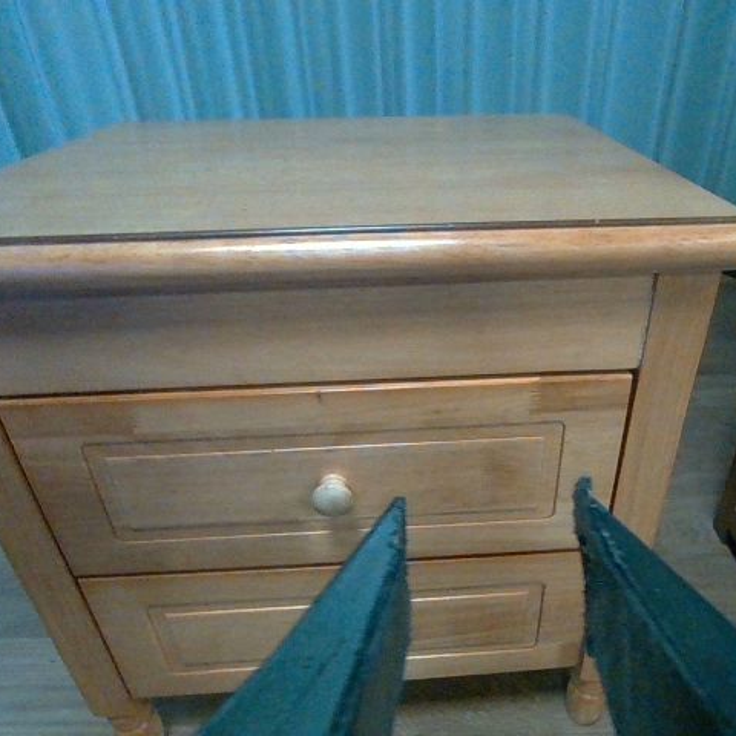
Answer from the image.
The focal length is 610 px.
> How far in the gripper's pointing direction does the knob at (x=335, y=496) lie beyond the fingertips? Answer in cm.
The knob at (x=335, y=496) is 21.3 cm ahead.
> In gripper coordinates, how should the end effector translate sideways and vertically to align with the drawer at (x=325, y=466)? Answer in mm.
It's 75 mm to the left and 171 mm down in the gripper's frame.
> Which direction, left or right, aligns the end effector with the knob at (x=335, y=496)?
My answer: left.
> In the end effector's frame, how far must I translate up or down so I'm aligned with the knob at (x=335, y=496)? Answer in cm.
The gripper's vertical error to the knob at (x=335, y=496), expressed in its own frame, is 18.4 cm down.
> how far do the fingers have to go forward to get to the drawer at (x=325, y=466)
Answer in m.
Approximately 0.226 m.
